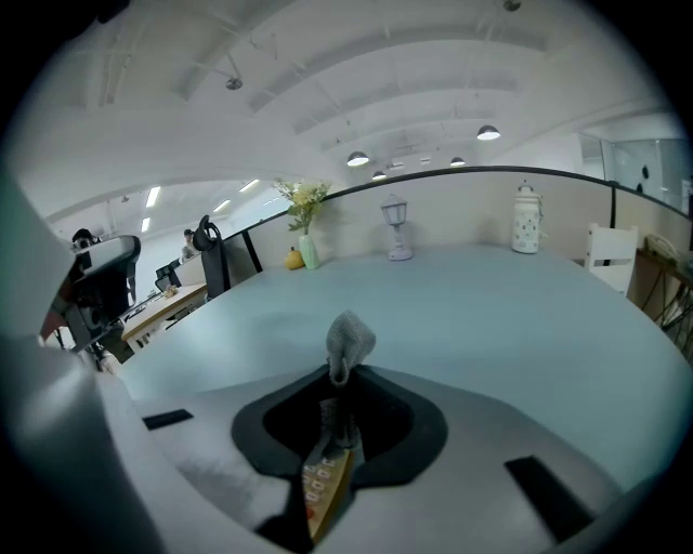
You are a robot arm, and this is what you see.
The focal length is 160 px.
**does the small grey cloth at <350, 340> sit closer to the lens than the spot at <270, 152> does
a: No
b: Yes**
b

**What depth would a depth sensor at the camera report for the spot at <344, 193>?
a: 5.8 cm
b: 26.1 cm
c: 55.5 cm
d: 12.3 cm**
c

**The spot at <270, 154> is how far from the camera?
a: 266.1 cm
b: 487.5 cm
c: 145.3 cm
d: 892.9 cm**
a

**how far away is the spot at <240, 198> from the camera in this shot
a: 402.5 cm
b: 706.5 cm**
a

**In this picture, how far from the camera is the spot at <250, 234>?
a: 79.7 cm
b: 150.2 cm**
a

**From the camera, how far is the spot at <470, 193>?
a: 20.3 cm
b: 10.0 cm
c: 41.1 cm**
c

